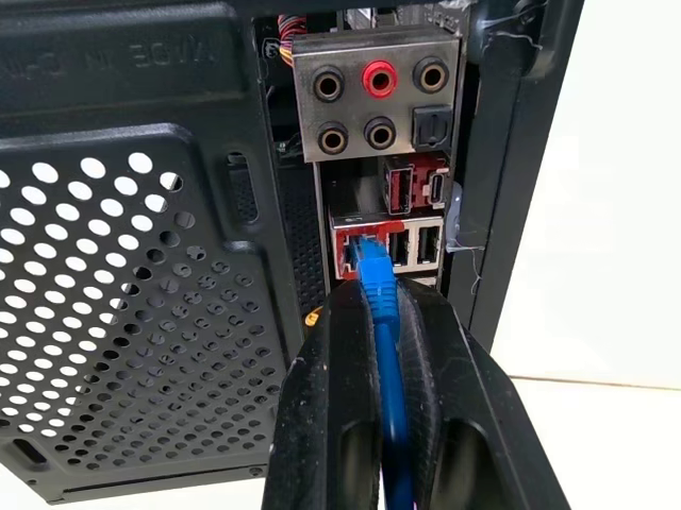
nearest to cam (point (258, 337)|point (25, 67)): point (25, 67)
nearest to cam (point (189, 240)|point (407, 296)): point (407, 296)
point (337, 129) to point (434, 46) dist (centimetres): 3.0
